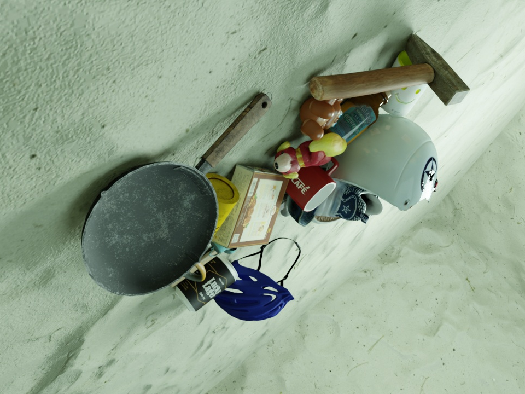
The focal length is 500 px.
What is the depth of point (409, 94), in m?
0.970
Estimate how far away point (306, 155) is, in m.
0.885
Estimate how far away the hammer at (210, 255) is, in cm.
109.9
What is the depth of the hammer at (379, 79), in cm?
87.3
